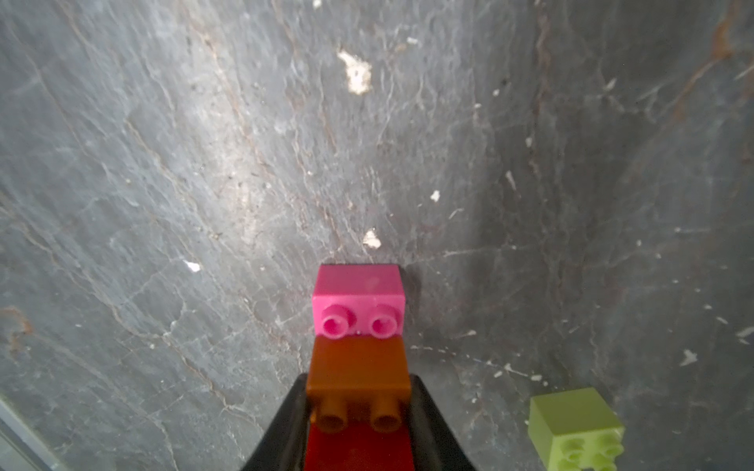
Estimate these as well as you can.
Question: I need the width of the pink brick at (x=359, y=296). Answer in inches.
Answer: 1.2 inches

